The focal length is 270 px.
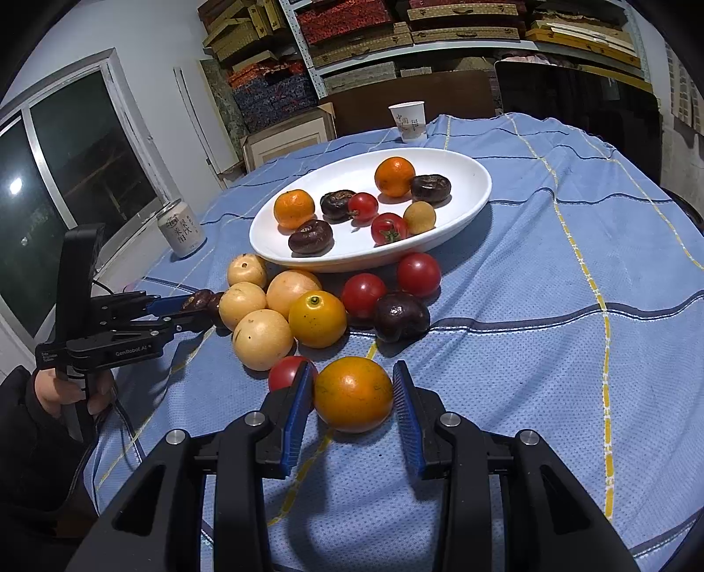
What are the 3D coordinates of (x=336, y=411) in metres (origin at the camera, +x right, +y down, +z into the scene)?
(-0.007, 0.048, 0.110)

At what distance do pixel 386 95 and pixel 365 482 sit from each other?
146.7cm

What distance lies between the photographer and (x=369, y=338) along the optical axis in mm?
172

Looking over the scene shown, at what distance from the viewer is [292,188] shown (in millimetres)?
338

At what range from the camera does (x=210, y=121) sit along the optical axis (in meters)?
1.218

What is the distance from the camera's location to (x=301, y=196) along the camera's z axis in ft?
0.900

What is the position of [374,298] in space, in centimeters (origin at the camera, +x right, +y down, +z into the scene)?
(1.3, -0.1, 16.7)

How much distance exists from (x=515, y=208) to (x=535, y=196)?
0.091ft

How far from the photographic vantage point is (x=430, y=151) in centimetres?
30.4

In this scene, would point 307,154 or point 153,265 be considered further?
point 307,154

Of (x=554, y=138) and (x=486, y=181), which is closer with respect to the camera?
(x=486, y=181)

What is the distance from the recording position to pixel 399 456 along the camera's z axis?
0.370 ft

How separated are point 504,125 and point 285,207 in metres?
0.515

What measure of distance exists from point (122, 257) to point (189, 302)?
47.98 inches

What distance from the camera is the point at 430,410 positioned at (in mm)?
83

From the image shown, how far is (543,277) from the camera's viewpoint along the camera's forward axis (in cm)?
15.9

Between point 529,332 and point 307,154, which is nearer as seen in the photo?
point 529,332
